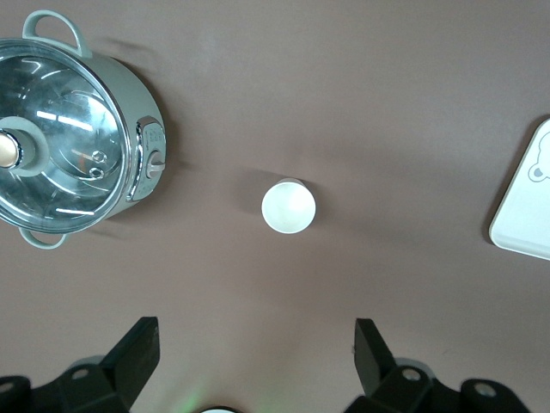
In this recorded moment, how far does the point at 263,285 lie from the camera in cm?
60.9

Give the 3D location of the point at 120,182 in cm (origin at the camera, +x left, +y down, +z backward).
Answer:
(20.5, -3.6, -43.3)

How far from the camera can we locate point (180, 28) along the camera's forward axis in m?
0.49

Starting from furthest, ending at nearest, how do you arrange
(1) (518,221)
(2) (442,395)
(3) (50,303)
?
1. (3) (50,303)
2. (1) (518,221)
3. (2) (442,395)

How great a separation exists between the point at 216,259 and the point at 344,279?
0.758 feet

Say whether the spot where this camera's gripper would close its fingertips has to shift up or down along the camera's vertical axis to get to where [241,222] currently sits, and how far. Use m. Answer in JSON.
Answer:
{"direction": "up", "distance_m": 0.041}

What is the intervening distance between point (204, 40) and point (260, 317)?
0.48 m

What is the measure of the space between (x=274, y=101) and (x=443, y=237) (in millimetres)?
363

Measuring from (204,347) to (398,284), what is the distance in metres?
0.39

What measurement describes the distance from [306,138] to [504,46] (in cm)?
31.3

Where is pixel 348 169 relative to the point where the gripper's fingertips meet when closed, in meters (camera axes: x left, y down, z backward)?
(-0.125, -0.128, -0.377)

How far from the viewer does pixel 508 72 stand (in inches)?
19.18

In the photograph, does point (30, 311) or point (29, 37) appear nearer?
point (29, 37)

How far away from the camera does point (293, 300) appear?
0.62 metres

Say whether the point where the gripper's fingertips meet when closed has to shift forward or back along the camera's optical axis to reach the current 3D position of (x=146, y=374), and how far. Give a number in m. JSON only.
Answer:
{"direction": "back", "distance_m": 0.026}

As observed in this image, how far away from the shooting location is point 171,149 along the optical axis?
546 millimetres

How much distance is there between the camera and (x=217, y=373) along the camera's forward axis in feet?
2.21

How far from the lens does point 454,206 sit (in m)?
0.55

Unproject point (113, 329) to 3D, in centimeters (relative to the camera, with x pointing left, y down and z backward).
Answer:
(32.5, 23.5, -65.5)

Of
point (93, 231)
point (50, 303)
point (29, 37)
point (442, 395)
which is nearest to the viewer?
point (442, 395)

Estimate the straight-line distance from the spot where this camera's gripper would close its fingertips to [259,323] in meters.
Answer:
0.49

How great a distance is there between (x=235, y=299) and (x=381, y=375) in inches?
20.96

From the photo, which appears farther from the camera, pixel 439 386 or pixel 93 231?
pixel 93 231

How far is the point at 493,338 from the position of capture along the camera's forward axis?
617mm

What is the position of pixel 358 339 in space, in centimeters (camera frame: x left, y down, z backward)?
(-3.5, 5.6, -14.4)

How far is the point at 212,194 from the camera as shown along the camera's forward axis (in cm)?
56.5

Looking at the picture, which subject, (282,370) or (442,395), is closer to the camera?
(442,395)
